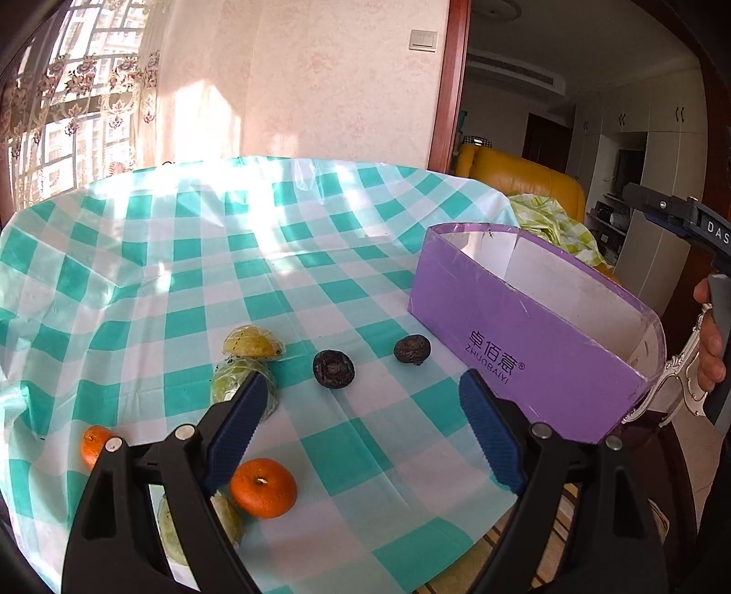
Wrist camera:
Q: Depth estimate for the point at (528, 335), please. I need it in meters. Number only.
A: 0.218
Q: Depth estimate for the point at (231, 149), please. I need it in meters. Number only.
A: 0.956
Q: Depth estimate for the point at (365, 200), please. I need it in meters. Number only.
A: 0.645
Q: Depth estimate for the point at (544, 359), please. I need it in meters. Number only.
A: 0.207
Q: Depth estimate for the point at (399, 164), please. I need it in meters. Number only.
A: 0.875
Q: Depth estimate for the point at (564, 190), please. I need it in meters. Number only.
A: 1.211
